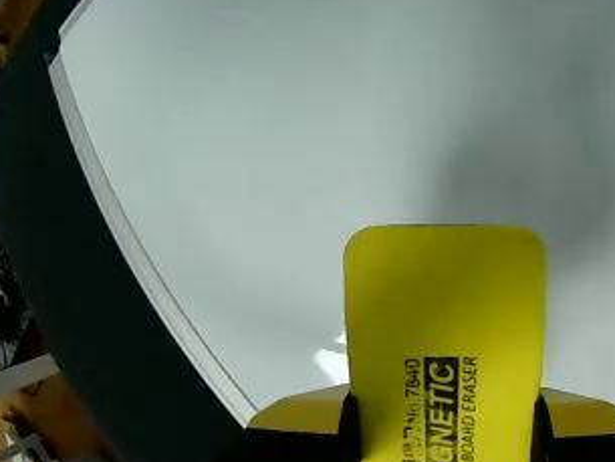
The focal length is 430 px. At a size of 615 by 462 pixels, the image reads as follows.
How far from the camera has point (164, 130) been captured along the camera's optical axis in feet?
0.785

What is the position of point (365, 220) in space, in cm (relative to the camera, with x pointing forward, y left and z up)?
(19.8, -2.7, 0.5)

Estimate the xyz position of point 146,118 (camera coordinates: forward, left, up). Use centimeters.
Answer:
(24.5, 10.4, 6.5)

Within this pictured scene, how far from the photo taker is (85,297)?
10.88 inches

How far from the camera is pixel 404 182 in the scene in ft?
0.626

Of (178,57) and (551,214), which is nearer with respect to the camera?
(551,214)

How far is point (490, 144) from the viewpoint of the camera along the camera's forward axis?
17.6cm

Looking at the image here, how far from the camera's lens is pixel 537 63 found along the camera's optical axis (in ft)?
0.542

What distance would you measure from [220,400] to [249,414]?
0.020 metres

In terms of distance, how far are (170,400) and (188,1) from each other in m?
0.246

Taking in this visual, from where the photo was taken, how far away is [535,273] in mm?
84

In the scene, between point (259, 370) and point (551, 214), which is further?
point (259, 370)

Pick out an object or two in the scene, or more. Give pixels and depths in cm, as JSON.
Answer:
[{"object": "eraser", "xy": [446, 313], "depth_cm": 9.1}]

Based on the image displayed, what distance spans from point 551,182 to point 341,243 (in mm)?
102

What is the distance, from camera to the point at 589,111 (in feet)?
0.518

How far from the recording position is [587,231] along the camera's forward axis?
0.162m

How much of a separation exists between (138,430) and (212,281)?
14.5cm

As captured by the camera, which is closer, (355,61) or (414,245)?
(414,245)
